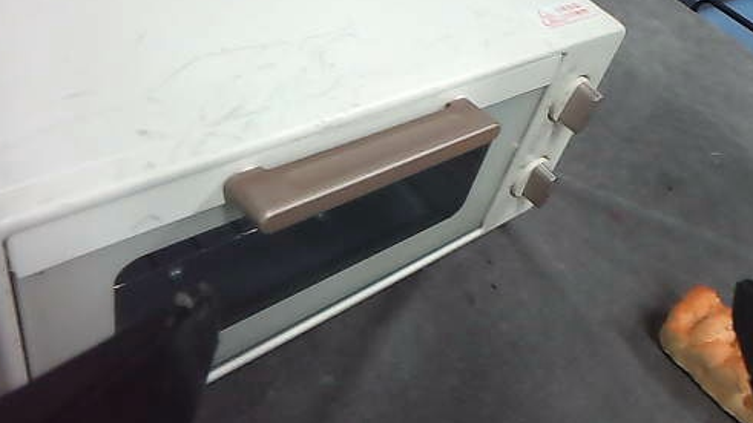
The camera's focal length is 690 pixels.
Is the bread found to the left or right of the handle in this wrist-cam image?
right
Hey, can you tell me whether the bread is closer to the camera or farther from it than the handle?
farther
Against the handle, is the bread down or up in the picture?
down
For grasp planning: is the width of the handle less than 2 inches? Answer yes or no.
yes
